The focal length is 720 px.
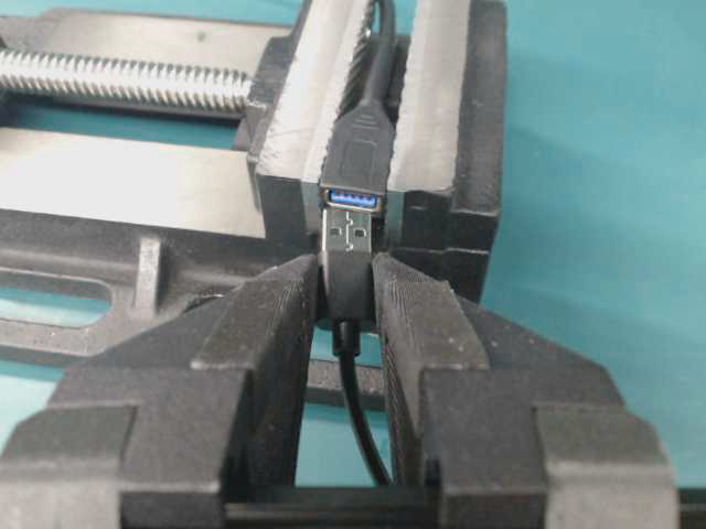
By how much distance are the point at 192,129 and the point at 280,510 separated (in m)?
0.209

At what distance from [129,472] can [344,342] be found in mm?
97

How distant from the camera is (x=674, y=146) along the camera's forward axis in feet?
0.909

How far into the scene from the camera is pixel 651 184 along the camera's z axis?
0.264 metres

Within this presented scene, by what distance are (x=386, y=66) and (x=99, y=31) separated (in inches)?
4.52

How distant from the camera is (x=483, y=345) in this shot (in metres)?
0.098

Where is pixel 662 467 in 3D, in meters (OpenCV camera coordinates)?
(0.031, 0.019, 0.071)

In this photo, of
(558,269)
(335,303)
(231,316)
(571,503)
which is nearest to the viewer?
(571,503)

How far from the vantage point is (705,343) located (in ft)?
0.714

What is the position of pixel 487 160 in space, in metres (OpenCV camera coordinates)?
(0.039, -0.032, 0.202)

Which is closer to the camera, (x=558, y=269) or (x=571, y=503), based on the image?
(x=571, y=503)

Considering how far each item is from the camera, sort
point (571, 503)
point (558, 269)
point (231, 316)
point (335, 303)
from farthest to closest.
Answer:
point (558, 269)
point (335, 303)
point (231, 316)
point (571, 503)

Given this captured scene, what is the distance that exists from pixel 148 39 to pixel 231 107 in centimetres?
5.9

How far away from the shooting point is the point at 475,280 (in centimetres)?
20.8

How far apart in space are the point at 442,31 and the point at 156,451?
0.186 meters

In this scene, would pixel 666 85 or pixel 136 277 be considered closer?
pixel 136 277

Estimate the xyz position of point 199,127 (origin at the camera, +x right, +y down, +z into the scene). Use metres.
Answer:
(-0.055, -0.054, 0.263)

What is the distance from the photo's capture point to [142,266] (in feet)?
0.681

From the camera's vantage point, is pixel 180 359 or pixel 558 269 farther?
pixel 558 269

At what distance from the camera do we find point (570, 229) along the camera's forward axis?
0.817 ft

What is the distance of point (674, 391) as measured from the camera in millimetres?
206

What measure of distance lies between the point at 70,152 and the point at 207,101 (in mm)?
45

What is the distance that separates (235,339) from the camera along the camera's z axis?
0.324 ft
